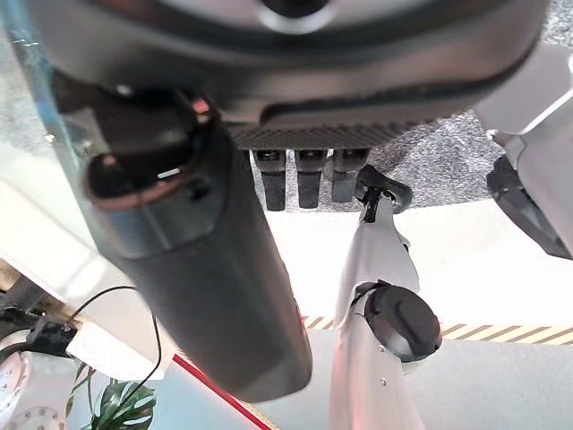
I need to know: is the point at (217,376) over 20 cm from the camera?
Answer: no
Check which of the point at (177,241) and the point at (370,290) is farther from the camera.
Answer: point at (370,290)
how far is it the point at (490,127) to the point at (324,130)
Measure in centimeters. Leave out the unit.
Answer: 21.7
